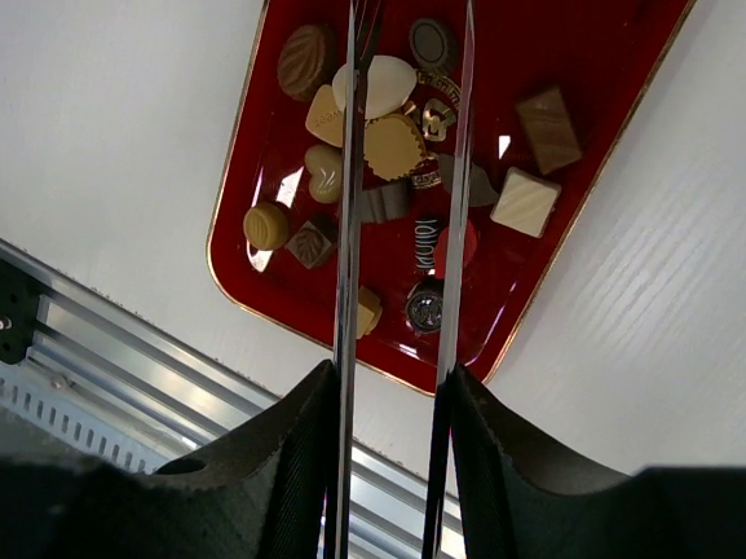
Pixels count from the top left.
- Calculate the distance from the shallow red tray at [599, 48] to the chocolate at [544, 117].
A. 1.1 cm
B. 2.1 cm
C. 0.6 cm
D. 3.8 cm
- D
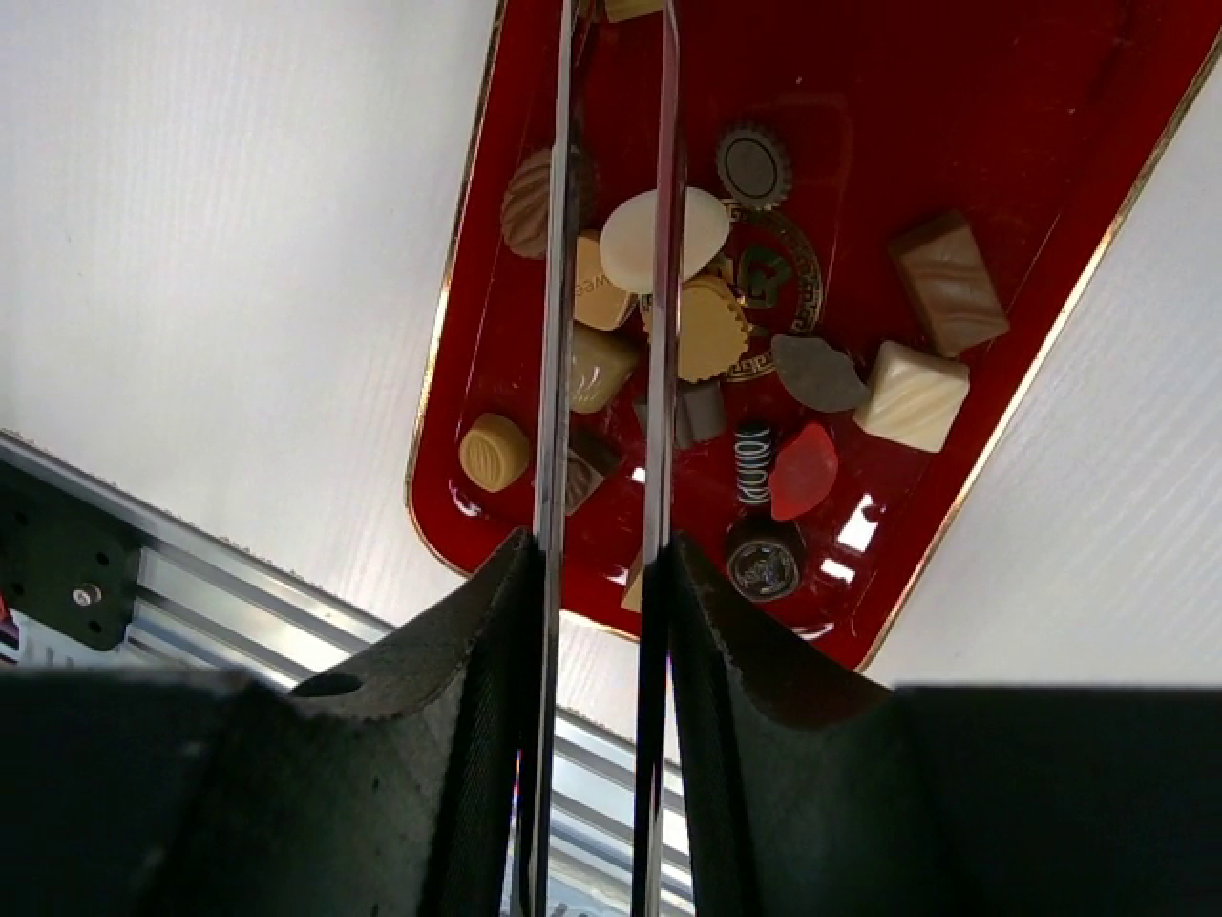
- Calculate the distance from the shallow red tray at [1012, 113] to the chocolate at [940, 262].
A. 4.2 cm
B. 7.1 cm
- A
